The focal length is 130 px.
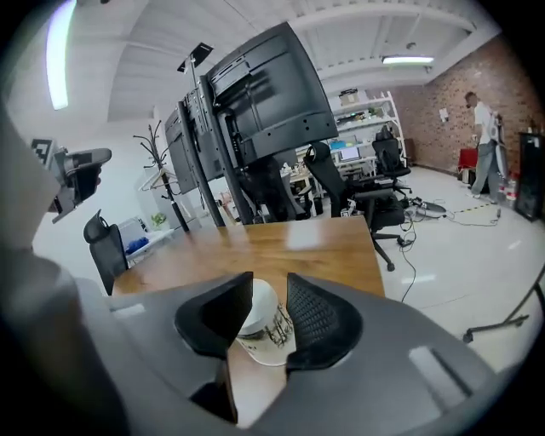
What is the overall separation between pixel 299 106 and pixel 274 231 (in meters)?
0.45

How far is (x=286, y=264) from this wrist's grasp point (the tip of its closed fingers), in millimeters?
141

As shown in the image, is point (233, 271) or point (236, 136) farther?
point (236, 136)

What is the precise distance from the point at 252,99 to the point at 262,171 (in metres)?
0.56

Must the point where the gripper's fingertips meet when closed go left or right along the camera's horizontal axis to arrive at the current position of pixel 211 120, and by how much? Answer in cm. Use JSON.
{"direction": "left", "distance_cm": 23.9}

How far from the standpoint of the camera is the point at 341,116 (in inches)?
82.08

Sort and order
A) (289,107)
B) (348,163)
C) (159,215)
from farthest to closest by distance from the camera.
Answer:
(348,163) > (159,215) > (289,107)

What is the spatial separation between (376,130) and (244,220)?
3.24 m

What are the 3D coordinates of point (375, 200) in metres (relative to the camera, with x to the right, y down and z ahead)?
(0.613, -0.079, 0.642)

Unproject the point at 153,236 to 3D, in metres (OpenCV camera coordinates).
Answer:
(-1.122, 0.213, 0.950)

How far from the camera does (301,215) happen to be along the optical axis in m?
1.08

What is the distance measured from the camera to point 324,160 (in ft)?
3.48

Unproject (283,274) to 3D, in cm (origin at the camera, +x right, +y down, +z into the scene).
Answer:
(1.9, 10.7, 21.3)

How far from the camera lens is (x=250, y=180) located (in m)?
1.09

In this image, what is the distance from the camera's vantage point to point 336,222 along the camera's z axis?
316 mm

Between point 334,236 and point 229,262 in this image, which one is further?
point 229,262

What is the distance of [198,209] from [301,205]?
5.074 ft

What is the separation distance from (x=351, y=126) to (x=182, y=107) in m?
2.83

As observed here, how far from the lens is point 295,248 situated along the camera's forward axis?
277 millimetres

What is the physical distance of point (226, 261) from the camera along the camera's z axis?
0.31m

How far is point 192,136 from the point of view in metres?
0.53

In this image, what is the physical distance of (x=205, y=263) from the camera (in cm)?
32.4

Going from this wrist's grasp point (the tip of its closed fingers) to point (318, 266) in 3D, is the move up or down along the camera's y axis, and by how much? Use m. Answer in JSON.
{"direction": "down", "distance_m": 0.037}

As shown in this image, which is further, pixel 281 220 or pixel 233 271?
pixel 281 220

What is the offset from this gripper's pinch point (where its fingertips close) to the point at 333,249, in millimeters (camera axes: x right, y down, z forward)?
(126, 16, 124)

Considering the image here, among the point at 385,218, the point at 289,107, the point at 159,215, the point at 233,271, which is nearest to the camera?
the point at 233,271

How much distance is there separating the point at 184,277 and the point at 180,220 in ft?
2.79
